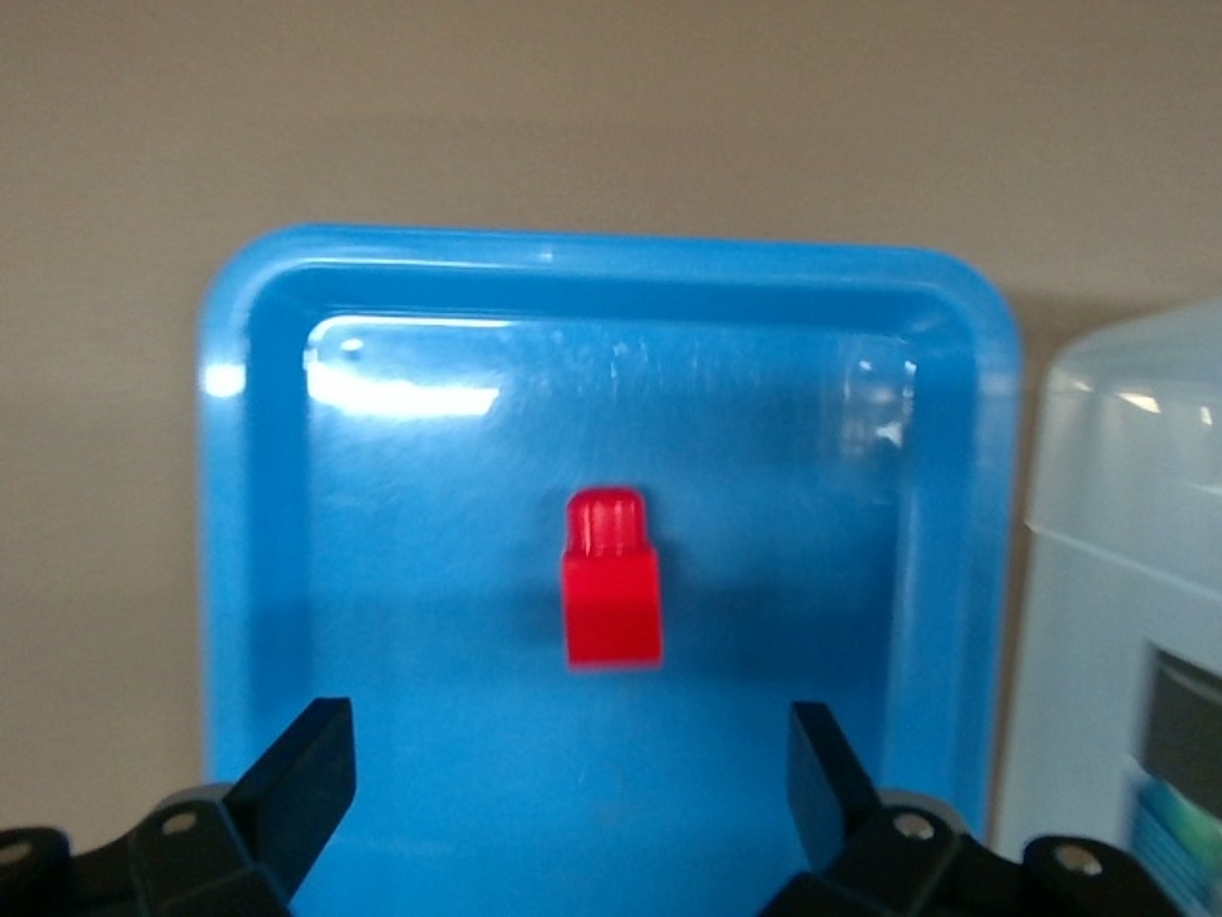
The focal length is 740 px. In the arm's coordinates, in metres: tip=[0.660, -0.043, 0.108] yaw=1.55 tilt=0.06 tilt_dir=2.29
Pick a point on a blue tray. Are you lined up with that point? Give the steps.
Blue tray: pixel (413, 390)
Spot straight below the gripper: (575, 653)
Offset right in the image ≈ -0.055 m
Offset up in the image ≈ 0.085 m
Image right, in the arm's axes = (cos(yaw), sin(yaw)) = (cos(1.55), sin(1.55)) = (0.021, 1.000)
Image up, in the arm's axes = (-sin(yaw), cos(yaw)) = (-1.000, 0.021)
Move = offset right × image right + offset up × image up = -0.055 × (0.021, 1.000) + 0.085 × (-1.000, 0.021) = (-0.086, -0.053) m
Target = tip + move = (0.660, -0.043) + (-0.086, -0.053) = (0.574, -0.096) m
Distance to move = √((-0.086)² + (-0.053)²) = 0.101 m
Lined up (within 0.02 m)? 0.101 ≥ 0.02, so no
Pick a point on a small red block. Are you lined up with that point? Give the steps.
Small red block: pixel (608, 568)
Spot straight below the gripper: (575, 653)
Offset right in the image ≈ 0.011 m
Offset up in the image ≈ 0.027 m
Image right, in the arm's axes = (cos(yaw), sin(yaw)) = (cos(1.55), sin(1.55)) = (0.021, 1.000)
Image up, in the arm's axes = (-sin(yaw), cos(yaw)) = (-1.000, 0.021)
Move = offset right × image right + offset up × image up = 0.011 × (0.021, 1.000) + 0.027 × (-1.000, 0.021) = (-0.027, 0.012) m
Target = tip + move = (0.660, -0.043) + (-0.027, 0.012) = (0.633, -0.031) m
Distance to move = √((-0.027)² + 0.012²) = 0.030 m
Lined up (within 0.02 m)? 0.030 ≥ 0.02, so no
